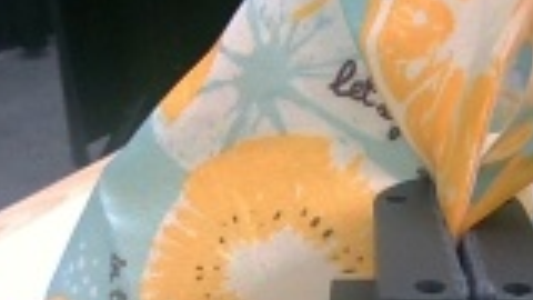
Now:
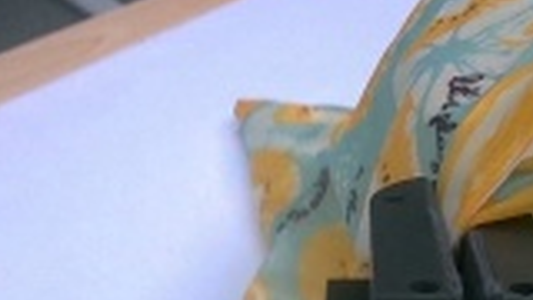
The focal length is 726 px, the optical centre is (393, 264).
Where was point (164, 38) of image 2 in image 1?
out of view
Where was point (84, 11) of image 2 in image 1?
out of view
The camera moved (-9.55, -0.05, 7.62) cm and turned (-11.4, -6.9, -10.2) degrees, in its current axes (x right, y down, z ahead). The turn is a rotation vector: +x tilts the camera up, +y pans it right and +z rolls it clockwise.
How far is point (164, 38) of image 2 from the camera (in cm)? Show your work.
Same point in image 1: out of view, so can't triangulate
Depth ≈ 35.2 cm
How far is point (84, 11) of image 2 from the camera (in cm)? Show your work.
Same point in image 1: out of view, so can't triangulate
Depth ≈ 146.8 cm
